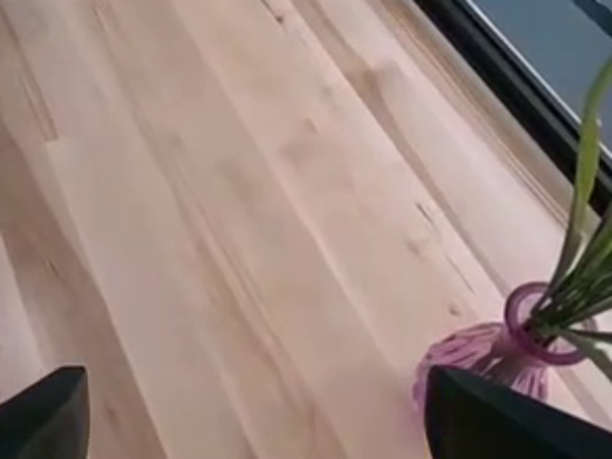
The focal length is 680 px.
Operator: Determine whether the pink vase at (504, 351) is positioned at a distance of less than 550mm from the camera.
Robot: yes
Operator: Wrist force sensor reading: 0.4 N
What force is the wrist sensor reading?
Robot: The wrist force sensor reads 0.4 N.
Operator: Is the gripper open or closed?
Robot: It is open
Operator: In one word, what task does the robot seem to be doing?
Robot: Grasping
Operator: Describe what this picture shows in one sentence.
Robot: Two dark gripper fingers are over a light wooden surface, with a pink ribbed vase holding green stems on the right and a dark-framed edge in the upper right corner.
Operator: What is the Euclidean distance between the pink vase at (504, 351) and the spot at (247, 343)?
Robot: 140mm
